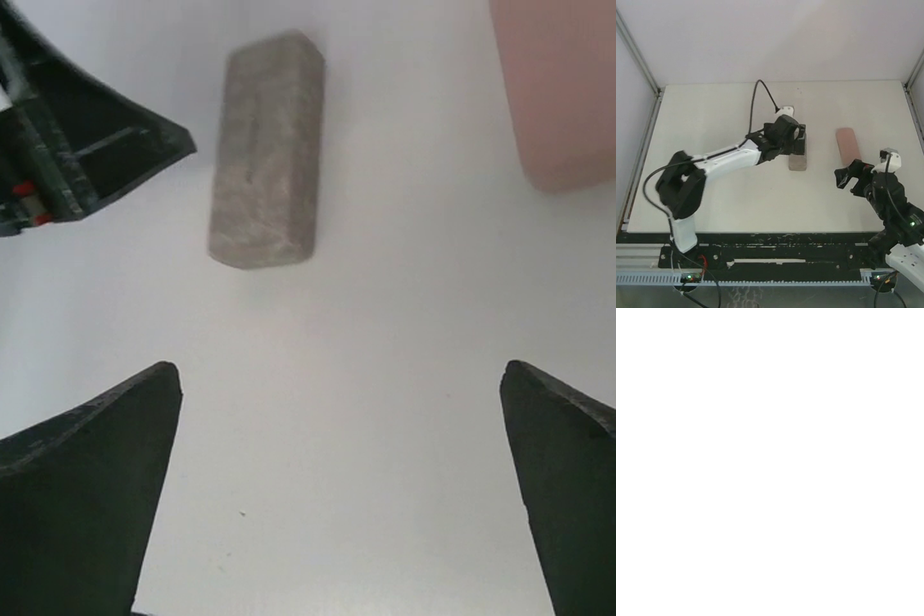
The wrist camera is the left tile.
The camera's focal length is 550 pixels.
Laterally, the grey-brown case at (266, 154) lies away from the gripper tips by 49 mm to the left.
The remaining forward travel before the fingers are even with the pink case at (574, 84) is 185 mm.
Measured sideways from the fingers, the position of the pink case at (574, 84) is 120 mm to the right.
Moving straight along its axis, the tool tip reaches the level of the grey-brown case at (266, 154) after 224 mm.
